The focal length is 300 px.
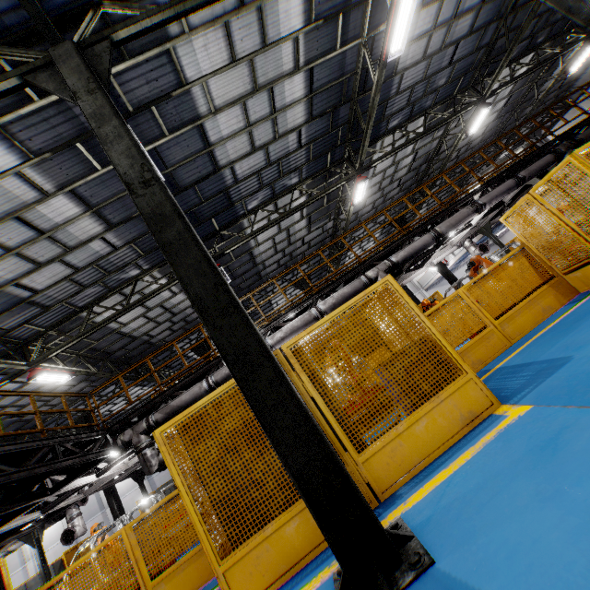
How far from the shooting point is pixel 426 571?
2148 millimetres

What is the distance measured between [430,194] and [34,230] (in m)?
13.0

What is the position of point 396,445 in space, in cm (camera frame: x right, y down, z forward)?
(129, 192, 375)

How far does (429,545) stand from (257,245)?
14085 millimetres

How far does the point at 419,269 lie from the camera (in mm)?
14750

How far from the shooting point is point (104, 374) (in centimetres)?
1473

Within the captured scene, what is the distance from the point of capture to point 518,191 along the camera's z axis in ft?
41.7

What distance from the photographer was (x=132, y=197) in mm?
3639

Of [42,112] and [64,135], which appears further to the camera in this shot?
[64,135]

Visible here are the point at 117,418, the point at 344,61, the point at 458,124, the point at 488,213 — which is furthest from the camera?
the point at 117,418

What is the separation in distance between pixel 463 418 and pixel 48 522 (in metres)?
16.4

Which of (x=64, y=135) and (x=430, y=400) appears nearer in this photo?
(x=430, y=400)

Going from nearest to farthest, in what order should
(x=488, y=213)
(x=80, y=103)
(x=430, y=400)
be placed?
(x=430, y=400)
(x=80, y=103)
(x=488, y=213)

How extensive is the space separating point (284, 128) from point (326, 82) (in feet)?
6.34

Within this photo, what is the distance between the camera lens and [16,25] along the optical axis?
5.05 m

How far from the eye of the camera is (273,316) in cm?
1421

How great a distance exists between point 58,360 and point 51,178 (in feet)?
28.2

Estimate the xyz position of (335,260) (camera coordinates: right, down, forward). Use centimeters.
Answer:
(331, -285, 2433)

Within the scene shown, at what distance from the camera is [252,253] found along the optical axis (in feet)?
51.8

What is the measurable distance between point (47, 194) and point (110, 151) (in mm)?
5253

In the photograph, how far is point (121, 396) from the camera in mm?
21453

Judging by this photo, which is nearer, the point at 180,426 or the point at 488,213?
the point at 180,426

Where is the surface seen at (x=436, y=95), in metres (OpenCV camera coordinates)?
(6.58, -9.28, 13.72)
